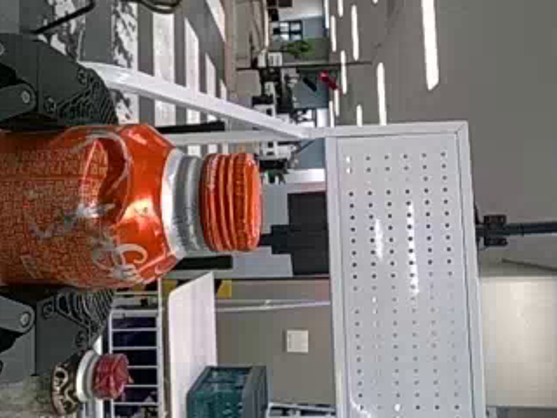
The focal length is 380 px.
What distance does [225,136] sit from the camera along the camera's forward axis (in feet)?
1.778

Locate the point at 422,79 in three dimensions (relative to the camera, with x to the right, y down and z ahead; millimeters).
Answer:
(1560, -1420, 4212)

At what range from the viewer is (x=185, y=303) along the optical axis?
1312mm

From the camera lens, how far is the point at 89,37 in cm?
210.7

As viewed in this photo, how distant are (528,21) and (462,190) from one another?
263.4 cm

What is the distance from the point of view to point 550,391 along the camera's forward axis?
6.583ft

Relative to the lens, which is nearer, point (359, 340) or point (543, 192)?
point (359, 340)

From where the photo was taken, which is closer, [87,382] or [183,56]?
[87,382]

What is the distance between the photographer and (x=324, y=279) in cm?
215.8

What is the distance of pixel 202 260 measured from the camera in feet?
5.551

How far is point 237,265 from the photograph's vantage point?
7.186ft

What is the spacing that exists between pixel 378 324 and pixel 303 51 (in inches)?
355.89

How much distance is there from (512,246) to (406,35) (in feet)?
10.544

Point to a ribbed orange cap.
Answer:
[232, 202]

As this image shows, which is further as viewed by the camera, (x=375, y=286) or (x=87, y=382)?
(x=375, y=286)

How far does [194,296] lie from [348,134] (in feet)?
3.480

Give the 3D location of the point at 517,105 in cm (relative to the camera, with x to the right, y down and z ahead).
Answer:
(157.6, -68.6, 258.1)

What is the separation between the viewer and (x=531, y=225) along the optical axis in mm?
1346
